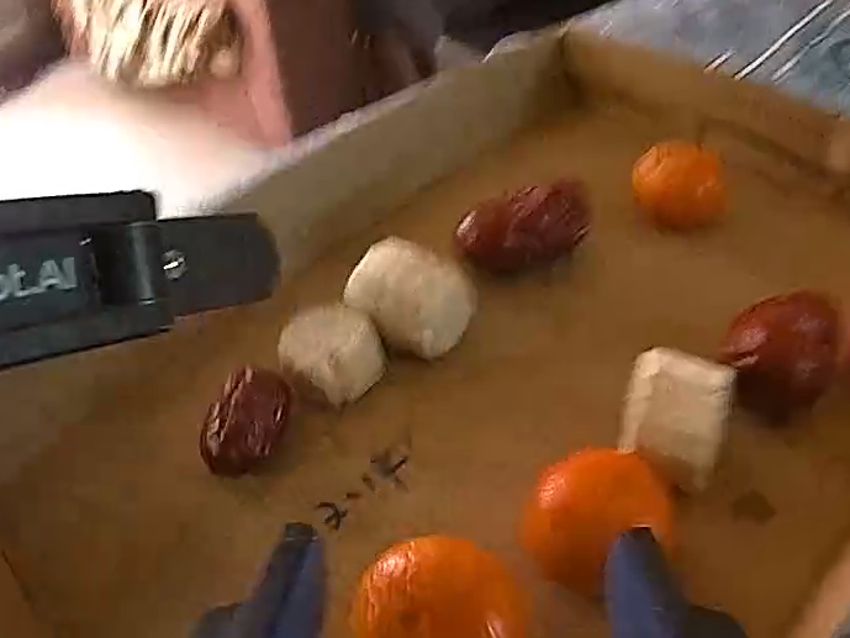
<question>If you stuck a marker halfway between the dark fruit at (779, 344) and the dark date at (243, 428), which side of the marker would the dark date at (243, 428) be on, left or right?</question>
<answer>left</answer>
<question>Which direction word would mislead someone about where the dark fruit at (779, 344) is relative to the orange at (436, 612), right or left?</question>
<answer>left</answer>
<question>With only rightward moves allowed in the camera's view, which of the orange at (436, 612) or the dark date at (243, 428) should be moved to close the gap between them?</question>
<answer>the dark date</answer>
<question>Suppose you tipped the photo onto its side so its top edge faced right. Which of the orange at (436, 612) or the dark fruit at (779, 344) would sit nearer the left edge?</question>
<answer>the orange</answer>
